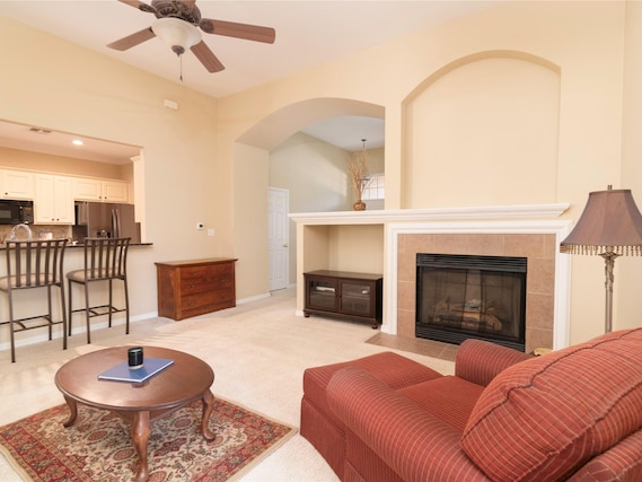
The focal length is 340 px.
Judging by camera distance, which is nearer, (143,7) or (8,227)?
(143,7)

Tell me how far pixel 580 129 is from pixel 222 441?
3695 mm

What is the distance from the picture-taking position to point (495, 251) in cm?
333

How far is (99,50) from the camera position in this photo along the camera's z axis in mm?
4124

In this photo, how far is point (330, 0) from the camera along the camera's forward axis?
325 centimetres

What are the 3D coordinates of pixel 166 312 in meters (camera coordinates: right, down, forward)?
(-2.14, 0.99, 4.73)

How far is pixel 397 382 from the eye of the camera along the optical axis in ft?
5.76

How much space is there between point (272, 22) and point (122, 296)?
381 cm

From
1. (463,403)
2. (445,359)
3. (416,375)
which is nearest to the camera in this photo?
(463,403)

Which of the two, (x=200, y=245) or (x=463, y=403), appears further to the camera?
(x=200, y=245)

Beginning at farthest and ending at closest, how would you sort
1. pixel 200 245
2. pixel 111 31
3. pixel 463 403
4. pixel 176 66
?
pixel 200 245
pixel 176 66
pixel 111 31
pixel 463 403

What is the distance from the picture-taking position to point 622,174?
276 cm

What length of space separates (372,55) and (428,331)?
331cm

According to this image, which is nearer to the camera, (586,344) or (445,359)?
(586,344)

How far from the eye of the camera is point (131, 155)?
16.7 ft

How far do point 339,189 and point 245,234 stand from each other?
390cm

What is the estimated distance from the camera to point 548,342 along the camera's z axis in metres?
3.09

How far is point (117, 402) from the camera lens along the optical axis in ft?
5.23

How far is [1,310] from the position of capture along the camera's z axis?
3546 mm

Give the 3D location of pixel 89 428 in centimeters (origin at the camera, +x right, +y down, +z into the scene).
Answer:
(-139, 113, 206)

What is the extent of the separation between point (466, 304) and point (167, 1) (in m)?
3.73

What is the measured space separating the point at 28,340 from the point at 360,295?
369 cm

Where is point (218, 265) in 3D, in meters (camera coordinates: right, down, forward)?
(-1.52, 0.37, 5.05)
